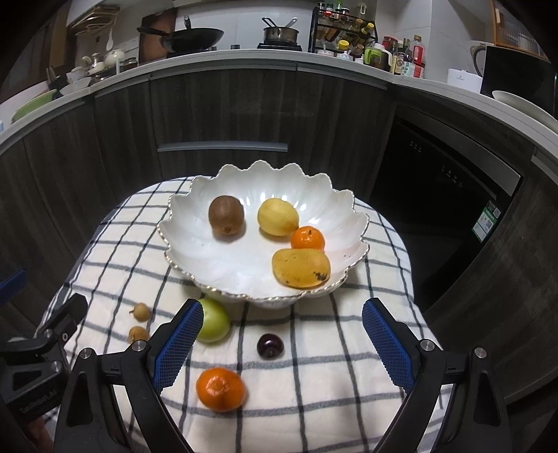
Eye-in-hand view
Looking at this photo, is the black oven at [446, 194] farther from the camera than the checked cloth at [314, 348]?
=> yes
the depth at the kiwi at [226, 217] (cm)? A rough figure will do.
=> 29 centimeters
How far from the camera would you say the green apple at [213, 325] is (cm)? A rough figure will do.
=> 19 centimeters
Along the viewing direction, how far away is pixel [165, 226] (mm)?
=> 252 millimeters
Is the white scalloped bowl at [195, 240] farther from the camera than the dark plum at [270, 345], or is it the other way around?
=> the white scalloped bowl
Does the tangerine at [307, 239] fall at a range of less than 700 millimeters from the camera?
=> yes
